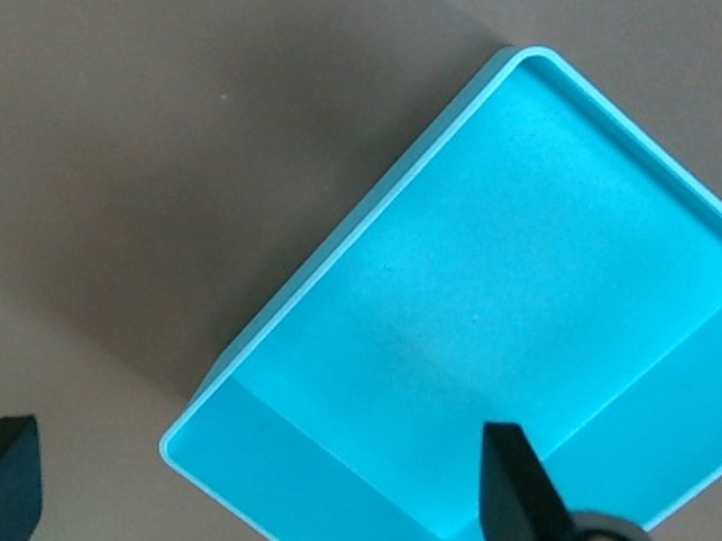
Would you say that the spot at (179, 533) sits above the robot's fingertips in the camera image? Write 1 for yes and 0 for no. 0
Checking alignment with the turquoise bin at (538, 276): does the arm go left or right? right
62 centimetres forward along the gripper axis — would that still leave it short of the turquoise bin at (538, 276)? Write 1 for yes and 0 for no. 0
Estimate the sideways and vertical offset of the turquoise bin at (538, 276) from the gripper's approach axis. 15.8 centimetres to the right; 4.8 centimetres down
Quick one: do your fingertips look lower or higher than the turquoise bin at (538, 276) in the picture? lower
